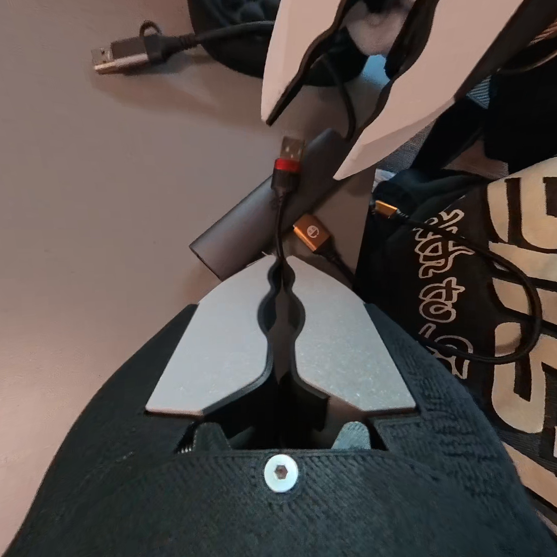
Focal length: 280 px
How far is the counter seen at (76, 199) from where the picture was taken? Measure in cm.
15.1 cm.
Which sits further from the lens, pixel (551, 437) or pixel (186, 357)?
Pixel (551, 437).
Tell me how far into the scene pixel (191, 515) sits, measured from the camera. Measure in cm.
4.4 cm.
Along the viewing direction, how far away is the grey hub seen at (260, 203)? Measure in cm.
15.0 cm.
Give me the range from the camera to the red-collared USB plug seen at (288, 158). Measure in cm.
14.7 cm.
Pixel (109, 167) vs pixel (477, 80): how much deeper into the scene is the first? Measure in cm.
4.7 cm.
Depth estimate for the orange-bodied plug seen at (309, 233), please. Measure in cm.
16.0 cm.
